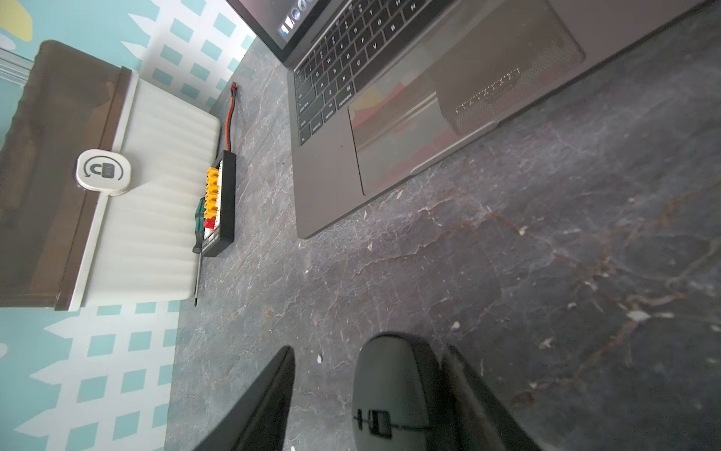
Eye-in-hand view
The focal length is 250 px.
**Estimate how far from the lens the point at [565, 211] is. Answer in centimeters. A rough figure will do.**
11 centimeters

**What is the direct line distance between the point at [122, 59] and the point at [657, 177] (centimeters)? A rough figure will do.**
75 centimeters

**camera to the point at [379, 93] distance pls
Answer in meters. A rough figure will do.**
0.20 meters

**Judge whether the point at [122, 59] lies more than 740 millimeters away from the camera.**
nope

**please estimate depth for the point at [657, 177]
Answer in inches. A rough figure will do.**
4 inches

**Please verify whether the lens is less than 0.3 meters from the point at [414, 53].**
yep

